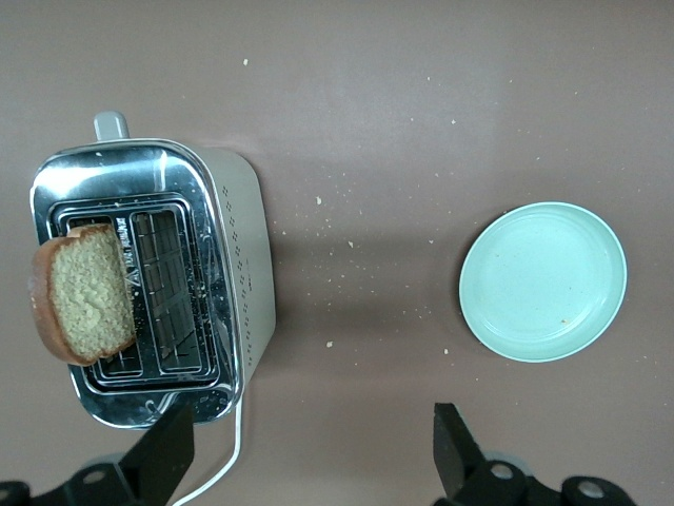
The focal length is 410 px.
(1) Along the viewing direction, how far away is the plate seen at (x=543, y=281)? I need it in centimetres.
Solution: 50.3
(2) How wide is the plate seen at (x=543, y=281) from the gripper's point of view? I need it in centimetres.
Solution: 20.0
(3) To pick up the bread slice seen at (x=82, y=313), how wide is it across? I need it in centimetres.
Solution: 6.9
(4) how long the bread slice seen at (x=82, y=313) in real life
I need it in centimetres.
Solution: 10.2
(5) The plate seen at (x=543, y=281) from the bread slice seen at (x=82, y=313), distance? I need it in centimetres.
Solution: 48.9
